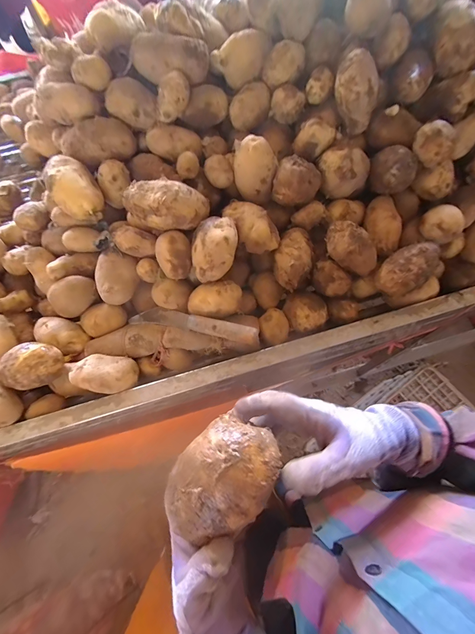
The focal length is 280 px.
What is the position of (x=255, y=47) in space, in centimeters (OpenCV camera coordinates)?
(2.6, -40.1, 41.6)

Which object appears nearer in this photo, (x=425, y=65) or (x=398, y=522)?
(x=398, y=522)

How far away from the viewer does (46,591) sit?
2.855 feet

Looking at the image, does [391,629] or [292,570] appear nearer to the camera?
[391,629]

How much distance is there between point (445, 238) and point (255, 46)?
1.299 ft

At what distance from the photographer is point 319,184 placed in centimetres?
42.1

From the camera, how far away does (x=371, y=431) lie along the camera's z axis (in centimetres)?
25.4

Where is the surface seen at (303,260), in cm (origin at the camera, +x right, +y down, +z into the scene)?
(9.7, -8.4, 41.3)

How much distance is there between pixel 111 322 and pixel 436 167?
21.09 inches

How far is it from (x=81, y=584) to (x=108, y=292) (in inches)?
36.39

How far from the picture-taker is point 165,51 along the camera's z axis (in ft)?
1.328

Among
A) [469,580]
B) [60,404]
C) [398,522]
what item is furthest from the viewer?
[60,404]

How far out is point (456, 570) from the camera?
0.181m

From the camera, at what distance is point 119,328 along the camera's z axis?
0.448 metres

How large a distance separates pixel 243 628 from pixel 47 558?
1.045 metres

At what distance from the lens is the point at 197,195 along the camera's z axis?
16.12 inches

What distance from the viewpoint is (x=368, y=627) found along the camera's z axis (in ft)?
0.632

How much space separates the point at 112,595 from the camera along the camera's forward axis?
85.2 cm

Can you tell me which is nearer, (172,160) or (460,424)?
(460,424)

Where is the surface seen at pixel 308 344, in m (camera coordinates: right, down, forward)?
(0.105, 0.040, 0.412)

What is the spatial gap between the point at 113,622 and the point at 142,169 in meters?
1.192

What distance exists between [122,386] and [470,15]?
679mm

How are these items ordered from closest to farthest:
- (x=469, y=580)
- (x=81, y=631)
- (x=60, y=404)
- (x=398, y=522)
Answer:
(x=469, y=580), (x=398, y=522), (x=60, y=404), (x=81, y=631)
